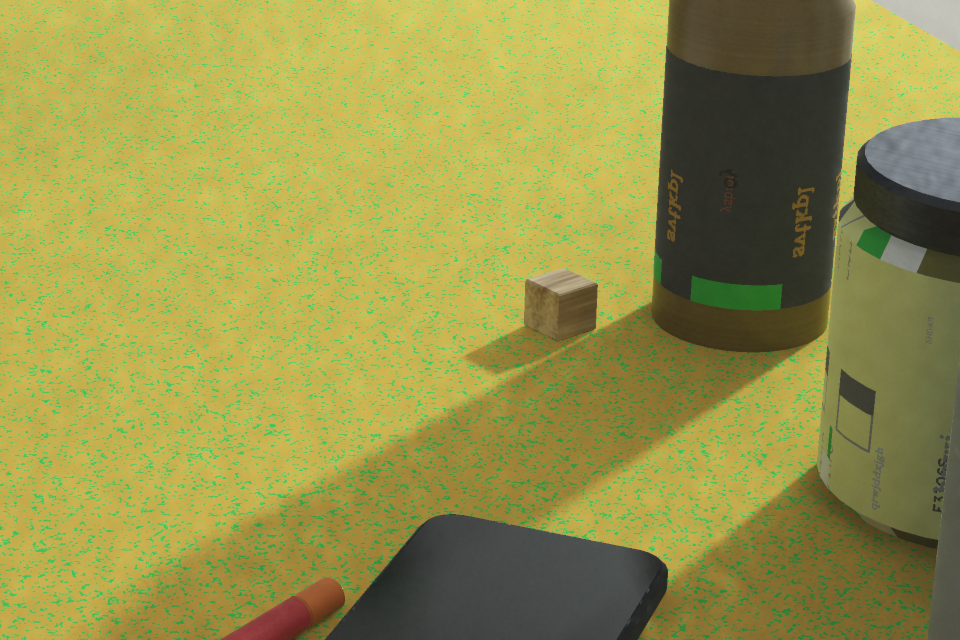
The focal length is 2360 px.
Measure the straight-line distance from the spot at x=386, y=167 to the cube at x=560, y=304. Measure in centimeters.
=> 17.7 cm
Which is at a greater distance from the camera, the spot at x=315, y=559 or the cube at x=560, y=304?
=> the cube at x=560, y=304
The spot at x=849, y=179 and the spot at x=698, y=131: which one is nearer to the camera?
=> the spot at x=698, y=131
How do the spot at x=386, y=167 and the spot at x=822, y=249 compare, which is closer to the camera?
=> the spot at x=822, y=249
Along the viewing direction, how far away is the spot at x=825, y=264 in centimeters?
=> 77.2 cm
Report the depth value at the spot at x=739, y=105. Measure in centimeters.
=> 73.8 cm
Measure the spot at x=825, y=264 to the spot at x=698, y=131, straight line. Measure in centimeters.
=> 6.5 cm
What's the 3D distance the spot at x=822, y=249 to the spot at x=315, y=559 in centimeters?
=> 22.1 cm
